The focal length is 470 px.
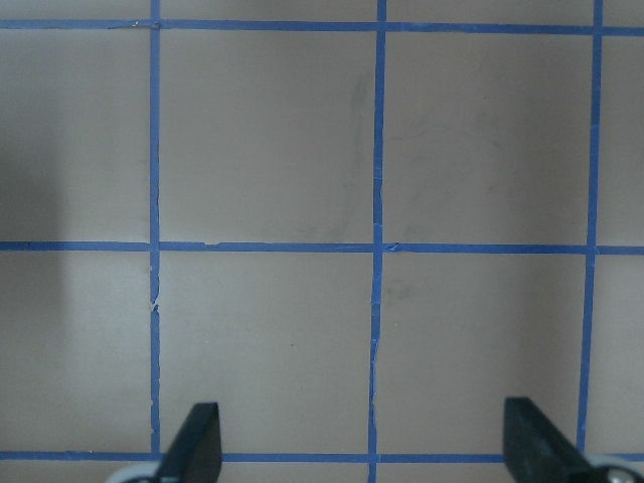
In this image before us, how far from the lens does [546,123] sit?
50.5 cm

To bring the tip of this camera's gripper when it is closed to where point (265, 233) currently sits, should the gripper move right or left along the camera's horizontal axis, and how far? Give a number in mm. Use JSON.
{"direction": "left", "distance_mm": 75}

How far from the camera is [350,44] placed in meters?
0.499

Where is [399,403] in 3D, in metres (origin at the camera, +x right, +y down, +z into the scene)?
(0.085, 0.177, 0.519)

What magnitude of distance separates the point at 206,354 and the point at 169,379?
0.050 meters

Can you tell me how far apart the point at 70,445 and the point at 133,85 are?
1.321 ft

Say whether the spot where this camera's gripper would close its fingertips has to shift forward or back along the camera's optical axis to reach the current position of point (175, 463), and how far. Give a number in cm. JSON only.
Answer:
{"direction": "back", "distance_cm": 4.9}

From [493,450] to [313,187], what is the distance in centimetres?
35.5

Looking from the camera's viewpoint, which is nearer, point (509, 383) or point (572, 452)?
point (572, 452)

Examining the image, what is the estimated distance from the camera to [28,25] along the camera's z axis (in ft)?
1.624

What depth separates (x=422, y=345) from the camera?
516mm

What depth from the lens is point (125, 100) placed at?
1.641 feet

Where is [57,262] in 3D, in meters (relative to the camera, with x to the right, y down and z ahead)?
(-0.289, 0.020, 0.508)

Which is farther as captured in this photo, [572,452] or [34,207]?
[34,207]

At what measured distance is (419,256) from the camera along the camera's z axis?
1.677 feet

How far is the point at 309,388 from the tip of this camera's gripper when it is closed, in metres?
0.372

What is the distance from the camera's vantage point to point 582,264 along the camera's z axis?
1.682 feet

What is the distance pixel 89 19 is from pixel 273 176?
257mm

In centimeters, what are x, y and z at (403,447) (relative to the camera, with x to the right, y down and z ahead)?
(8.9, 22.8, 52.1)

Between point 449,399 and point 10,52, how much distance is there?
1.994 ft

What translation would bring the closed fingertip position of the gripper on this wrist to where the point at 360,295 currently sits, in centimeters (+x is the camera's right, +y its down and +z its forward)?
(2.9, -0.1, 35.2)

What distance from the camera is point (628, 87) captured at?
503 mm

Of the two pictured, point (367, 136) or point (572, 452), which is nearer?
point (572, 452)

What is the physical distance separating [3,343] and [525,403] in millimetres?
559

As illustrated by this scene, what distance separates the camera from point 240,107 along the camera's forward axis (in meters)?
0.502
